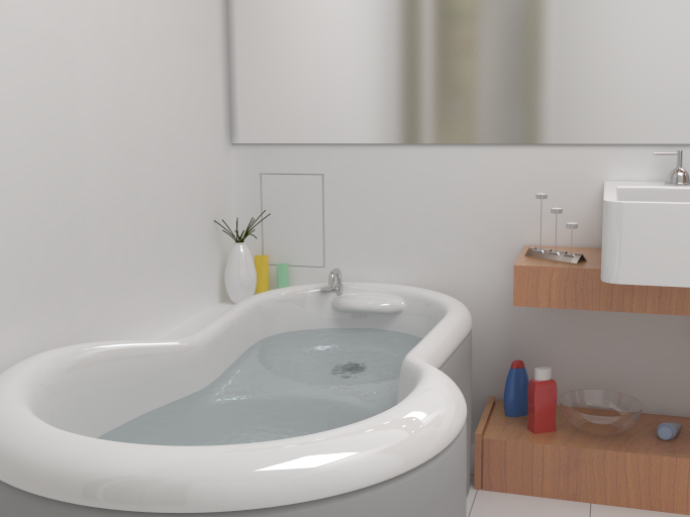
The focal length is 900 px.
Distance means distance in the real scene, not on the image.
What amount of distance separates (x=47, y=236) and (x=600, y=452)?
168 centimetres

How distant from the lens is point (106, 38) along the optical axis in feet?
7.74

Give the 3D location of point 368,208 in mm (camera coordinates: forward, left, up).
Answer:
(3107, -80, 174)

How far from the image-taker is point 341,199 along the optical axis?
3128mm

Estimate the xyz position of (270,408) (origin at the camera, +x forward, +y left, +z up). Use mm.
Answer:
(2254, 188, -376)

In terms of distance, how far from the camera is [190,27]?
284cm

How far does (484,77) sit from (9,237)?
63.3 inches

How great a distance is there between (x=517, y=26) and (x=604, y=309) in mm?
940

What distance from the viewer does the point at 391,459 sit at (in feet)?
4.92

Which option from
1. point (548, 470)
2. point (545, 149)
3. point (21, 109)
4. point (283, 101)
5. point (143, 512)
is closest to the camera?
point (143, 512)

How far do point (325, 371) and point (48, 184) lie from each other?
3.06ft

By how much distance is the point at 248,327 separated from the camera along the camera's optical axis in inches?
109

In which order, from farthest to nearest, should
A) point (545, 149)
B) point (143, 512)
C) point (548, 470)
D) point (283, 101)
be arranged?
point (283, 101) > point (545, 149) > point (548, 470) > point (143, 512)

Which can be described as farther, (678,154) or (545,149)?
(545,149)

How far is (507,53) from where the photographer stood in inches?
113

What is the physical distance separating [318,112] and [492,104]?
0.59 m

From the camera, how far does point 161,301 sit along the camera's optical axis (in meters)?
2.73

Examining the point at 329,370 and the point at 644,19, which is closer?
the point at 329,370

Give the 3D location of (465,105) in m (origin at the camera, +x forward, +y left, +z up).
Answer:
(2.94, -0.39, 0.50)

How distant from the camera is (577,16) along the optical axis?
280 centimetres

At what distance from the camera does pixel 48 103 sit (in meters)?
2.12

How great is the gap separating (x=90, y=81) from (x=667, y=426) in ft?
6.36

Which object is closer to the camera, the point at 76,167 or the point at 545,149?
the point at 76,167
